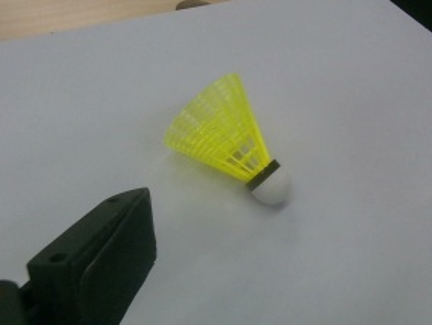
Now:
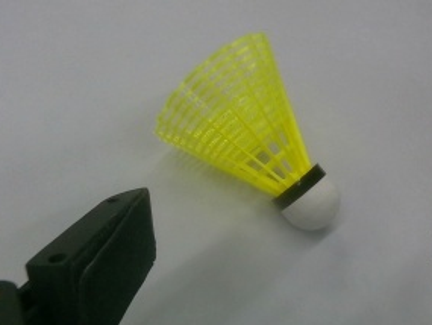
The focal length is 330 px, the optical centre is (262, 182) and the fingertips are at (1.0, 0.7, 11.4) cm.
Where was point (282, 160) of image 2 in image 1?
[250, 157]
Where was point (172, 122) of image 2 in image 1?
[176, 135]
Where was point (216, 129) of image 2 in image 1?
[205, 139]
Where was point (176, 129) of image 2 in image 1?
[178, 139]
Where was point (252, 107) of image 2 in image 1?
[229, 123]
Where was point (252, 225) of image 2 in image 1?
[231, 203]
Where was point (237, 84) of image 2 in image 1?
[219, 109]
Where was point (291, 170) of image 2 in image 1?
[257, 164]
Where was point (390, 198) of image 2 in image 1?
[330, 181]
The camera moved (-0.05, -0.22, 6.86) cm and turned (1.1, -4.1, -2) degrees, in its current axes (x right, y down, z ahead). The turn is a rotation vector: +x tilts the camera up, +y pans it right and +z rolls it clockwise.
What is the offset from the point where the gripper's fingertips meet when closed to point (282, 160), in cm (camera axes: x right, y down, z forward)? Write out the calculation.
In image 1: (250, 157)
Lens distortion: small
Without the rotation = (250, 157) rotated by (-1.1, 4.1, 2) degrees = (274, 163)
Shift in x = 274 - 282 = -8 px, too small to triangulate
Estimated depth ≈ 14.0 cm
Right of the camera = (x - centre x) × depth / focal length = (282 - 262) × 14.0 / 330 = 0.8 cm
Down from the camera = (y - centre y) × depth / focal length = (160 - 182) × 14.0 / 330 = -0.9 cm
From the fingertips = (right, down, depth) - fingertips = (0.8, -0.9, 14.0) - (1.0, 0.7, 11.4) = (-0.2, -1.6, 2.6) cm
Between the fingers? no
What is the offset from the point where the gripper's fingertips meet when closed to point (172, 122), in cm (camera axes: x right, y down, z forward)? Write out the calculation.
In image 1: (176, 135)
Lens distortion: small
Without the rotation = (176, 135) rotated by (-1.1, 4.1, 2) degrees = (203, 140)
Shift in x = 203 - 172 = 31 px
Pixels from centre = 203 - 262 = -59 px
Depth = (focal length × move right - pixels from centre × move ahead) / shift = (330 × (-0.05) - (-59) × 6.86) / 31 = (-16.5 - (-404.74)) / 31 = 388.24 / 31 = 12.5 cm
Right of the camera = (x - centre x) × depth / focal length = (172 - 262) × 12.5 / 330 = -3.4 cm
Down from the camera = (y - centre y) × depth / focal length = (122 - 182) × 12.5 / 330 = -2.3 cm
From the fingertips = (right, down, depth) - fingertips = (-3.4, -2.3, 12.5) - (1.0, 0.7, 11.4) = (-4.4, -3.0, 1.1) cm
Between the fingers? no
